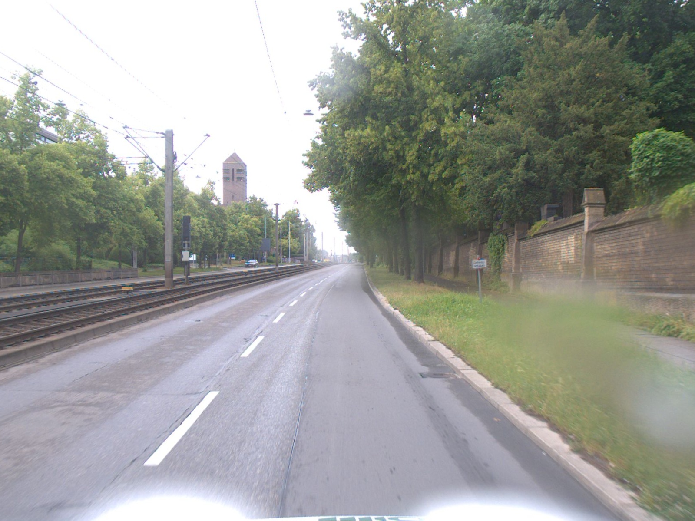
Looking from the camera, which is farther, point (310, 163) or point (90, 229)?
point (90, 229)

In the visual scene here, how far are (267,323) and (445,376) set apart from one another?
823cm

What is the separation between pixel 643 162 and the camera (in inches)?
588

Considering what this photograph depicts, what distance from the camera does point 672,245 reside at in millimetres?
14372

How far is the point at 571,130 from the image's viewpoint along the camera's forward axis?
28.3 metres

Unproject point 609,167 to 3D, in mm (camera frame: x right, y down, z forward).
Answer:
(9542, -3219, 25691)

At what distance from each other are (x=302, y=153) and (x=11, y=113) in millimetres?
21320

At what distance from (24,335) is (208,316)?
5.97 m

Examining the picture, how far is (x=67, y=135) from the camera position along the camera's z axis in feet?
177

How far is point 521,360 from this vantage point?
8006 mm

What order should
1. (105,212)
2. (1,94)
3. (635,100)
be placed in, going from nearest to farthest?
(635,100), (1,94), (105,212)

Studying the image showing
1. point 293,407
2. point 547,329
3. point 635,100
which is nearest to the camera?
point 293,407

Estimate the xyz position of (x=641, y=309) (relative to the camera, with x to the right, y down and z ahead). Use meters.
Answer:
(6.37, 1.01, 15.29)

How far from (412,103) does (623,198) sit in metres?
11.5

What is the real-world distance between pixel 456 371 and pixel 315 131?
3442 cm

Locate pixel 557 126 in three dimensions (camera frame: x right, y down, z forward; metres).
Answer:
(8.18, -5.01, 27.48)

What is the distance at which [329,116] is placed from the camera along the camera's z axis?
37.3 metres

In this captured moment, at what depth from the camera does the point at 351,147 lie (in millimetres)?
32665

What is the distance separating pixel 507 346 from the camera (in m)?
9.99

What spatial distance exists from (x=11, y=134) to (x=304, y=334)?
3685 cm

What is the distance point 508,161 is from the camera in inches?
1107

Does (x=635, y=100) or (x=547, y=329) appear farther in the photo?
(x=635, y=100)
